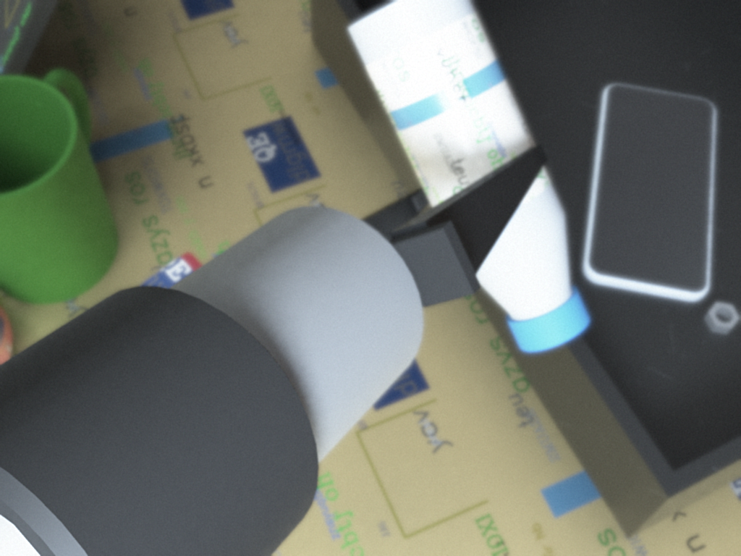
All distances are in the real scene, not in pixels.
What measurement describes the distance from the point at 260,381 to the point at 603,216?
447 mm

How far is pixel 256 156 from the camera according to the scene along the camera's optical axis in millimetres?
646

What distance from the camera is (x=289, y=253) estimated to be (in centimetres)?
25.0

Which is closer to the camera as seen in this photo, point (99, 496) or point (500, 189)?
point (99, 496)

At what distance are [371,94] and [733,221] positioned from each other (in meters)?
0.25

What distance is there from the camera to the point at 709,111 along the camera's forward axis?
2.168ft

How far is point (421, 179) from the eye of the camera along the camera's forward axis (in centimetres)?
36.5

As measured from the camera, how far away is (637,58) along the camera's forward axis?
0.69 metres

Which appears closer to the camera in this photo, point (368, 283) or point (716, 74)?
point (368, 283)

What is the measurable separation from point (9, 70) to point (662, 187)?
41.2cm

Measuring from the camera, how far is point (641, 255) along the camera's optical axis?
603 mm

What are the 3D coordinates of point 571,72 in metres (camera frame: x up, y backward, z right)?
(0.145, -0.685, 0.142)

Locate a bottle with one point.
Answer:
(465, 142)

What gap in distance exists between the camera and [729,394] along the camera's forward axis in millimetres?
567

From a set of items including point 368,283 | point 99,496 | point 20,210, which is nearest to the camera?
point 99,496

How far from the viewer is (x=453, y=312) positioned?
1.943 feet

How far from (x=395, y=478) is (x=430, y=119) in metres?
0.26

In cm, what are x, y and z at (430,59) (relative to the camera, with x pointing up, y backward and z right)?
(7.7, -33.9, 2.1)

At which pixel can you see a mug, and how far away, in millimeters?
(57, 208), 518 millimeters
